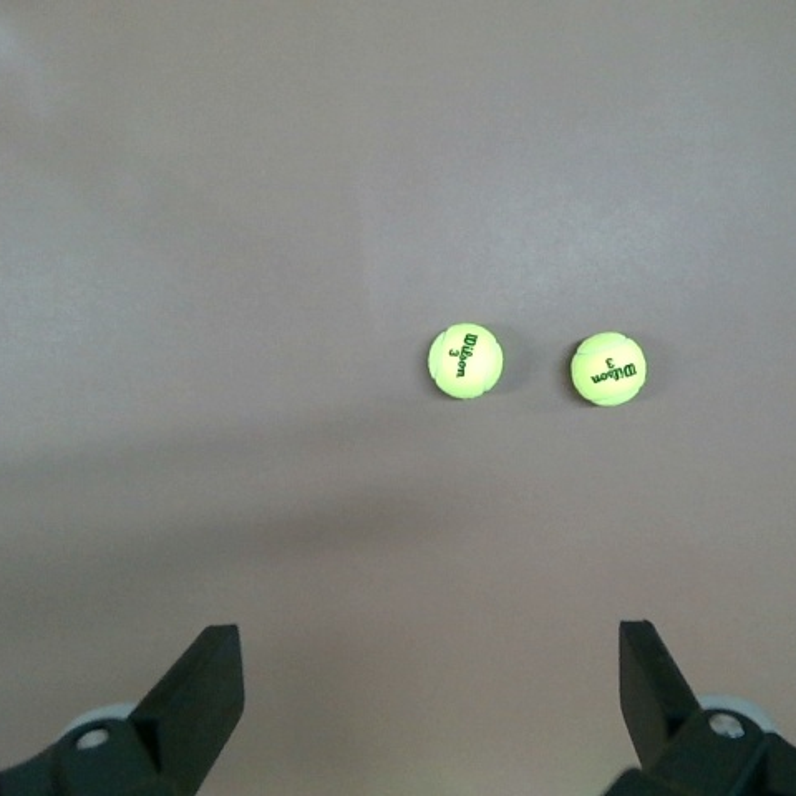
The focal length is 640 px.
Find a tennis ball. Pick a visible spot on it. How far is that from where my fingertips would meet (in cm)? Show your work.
Where the fingertips would meet: at (430, 634), depth ≈ 16.4 cm
Tennis ball: at (463, 352), depth ≈ 56.8 cm
Ahead = object depth - fingertip depth = 56.8 - 16.4 = 40.4 cm
Right of the fingertips ≈ 0.2 cm
Down from the fingertips ≈ -10.2 cm
Distance = sqrt(ahead^2 + right^2 + down^2) = sqrt(40.4^2 + 0.2^2 + (-10.2)^2) = 41.7 cm
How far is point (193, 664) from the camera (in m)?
0.129
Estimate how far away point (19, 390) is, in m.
0.623
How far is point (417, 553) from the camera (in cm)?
65.5
